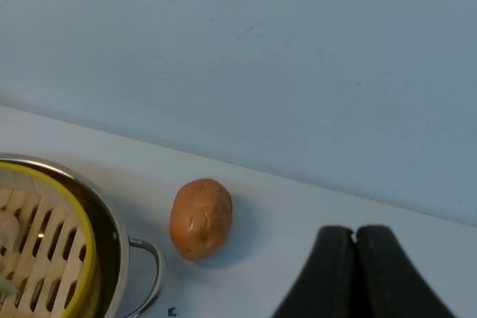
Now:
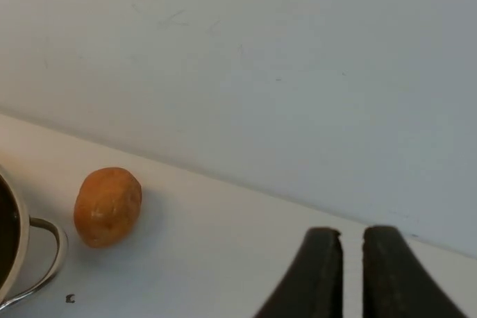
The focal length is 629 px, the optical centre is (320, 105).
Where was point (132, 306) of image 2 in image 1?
out of view
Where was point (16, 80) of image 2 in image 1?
[106, 97]
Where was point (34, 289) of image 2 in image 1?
[138, 313]
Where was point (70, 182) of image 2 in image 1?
[164, 196]
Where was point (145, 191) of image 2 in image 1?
[235, 201]
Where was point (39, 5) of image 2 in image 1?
[121, 27]
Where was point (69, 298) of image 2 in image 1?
[170, 311]
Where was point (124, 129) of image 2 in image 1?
[210, 138]
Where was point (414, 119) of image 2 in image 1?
out of view
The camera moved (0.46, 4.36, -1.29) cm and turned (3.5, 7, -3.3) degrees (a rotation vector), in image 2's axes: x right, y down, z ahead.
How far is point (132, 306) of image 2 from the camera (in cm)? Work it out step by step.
Match in image 1: out of view, so can't triangulate
Estimated depth ≈ 56.3 cm
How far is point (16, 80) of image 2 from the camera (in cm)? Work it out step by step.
Match in image 1: (106, 97)
Lens distortion: small
Without the rotation = (106, 97) rotated by (-3.5, -7, 3.3) degrees = (16, 121)
Disparity in y = 121 - 80 = 41 px
Pixels from centre = 121 - 105 = 16 px
Depth = (focal length · move down - pixels from centre · move ahead) / disparity = (629 · 4.36 - 16 · (-1.29)) / 41 = (2742.44 - (-20.64)) / 41 = 2763.08 / 41 = 67.4 cm
